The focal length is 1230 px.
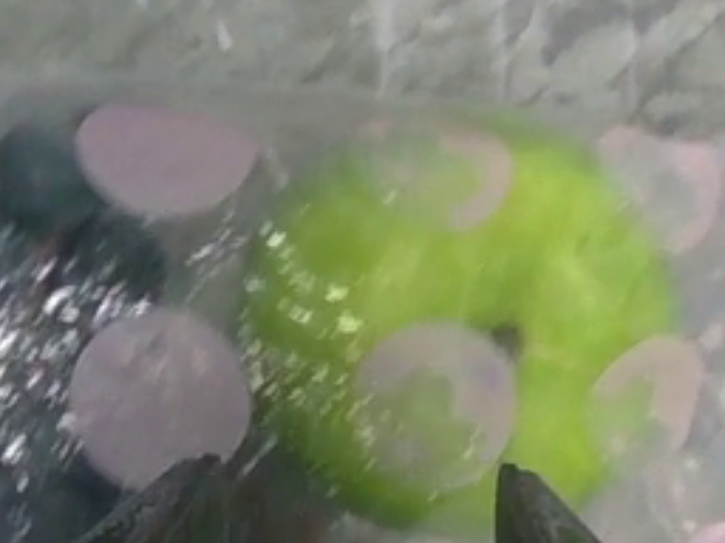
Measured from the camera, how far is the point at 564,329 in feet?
0.66

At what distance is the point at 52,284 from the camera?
19.7 centimetres

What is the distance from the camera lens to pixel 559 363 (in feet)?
0.65

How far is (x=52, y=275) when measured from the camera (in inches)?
7.74

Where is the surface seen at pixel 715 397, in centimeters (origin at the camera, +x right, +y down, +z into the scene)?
(6.0, 2.2, 20.5)

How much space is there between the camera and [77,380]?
0.20 m

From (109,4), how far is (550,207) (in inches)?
4.34

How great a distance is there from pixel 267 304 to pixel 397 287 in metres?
0.02

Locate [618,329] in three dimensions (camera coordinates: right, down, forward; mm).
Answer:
(43, 10, 202)

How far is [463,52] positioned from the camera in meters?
0.28

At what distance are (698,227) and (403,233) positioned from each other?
0.05m

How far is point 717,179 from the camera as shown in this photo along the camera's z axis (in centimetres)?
21.1

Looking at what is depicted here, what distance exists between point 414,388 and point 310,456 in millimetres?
20

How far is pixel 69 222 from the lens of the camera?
194mm

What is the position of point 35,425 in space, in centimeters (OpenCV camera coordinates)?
(-5.2, 2.5, 19.6)

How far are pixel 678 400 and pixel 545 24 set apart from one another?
4.67 inches

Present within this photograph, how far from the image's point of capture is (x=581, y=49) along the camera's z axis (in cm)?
29.4

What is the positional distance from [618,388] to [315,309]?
0.05 metres
